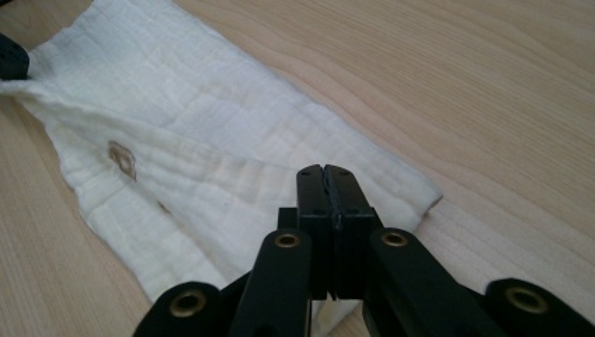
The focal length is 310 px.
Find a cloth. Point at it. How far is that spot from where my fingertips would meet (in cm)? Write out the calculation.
Where the fingertips would meet: pixel (321, 186), depth ≈ 11.2 cm
Cloth: pixel (187, 134), depth ≈ 18.0 cm
Ahead = object depth - fingertip depth = 18.0 - 11.2 = 6.8 cm
Right of the fingertips ≈ -7.4 cm
Down from the fingertips ≈ -2.7 cm
Straight-line distance = √(ahead² + right² + down²) = √(6.8² + (-7.4)² + (-2.7)²) = 10.4 cm
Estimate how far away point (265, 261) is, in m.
0.062
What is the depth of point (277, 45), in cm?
21.5
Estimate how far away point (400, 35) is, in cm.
20.4
